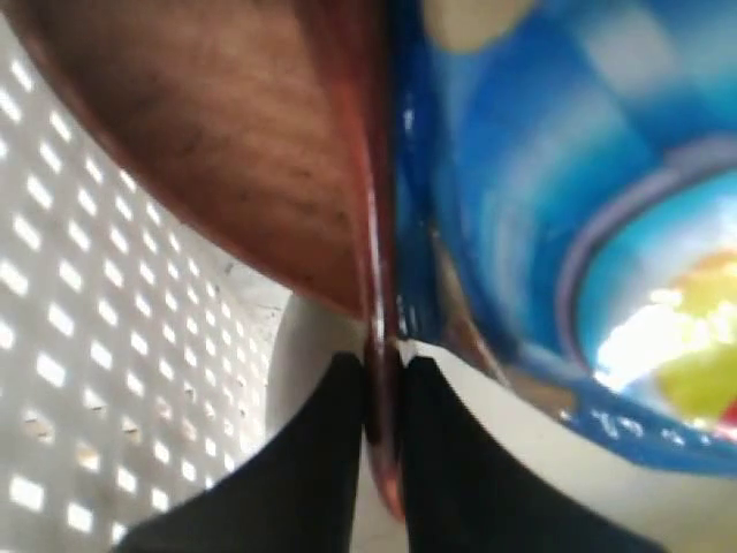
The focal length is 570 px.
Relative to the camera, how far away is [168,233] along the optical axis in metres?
0.14

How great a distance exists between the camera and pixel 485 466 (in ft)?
0.25

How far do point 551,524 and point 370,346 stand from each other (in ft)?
0.20

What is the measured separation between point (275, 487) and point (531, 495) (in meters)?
0.03

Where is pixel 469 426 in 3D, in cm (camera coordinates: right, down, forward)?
(1.5, 2.6, 8.6)

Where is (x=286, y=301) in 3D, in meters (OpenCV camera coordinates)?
(-0.024, 0.014, 0.166)

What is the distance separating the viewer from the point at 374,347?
115 mm

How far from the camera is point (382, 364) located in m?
0.11

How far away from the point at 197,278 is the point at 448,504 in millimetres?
102

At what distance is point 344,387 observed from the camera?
0.323 feet

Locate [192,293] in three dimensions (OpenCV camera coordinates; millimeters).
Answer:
(-47, 10, 154)

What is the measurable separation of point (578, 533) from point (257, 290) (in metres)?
0.12

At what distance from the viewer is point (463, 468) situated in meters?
0.07

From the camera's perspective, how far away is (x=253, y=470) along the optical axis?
0.07 meters

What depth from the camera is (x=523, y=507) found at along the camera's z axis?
2.54 inches

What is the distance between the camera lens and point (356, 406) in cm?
9.4
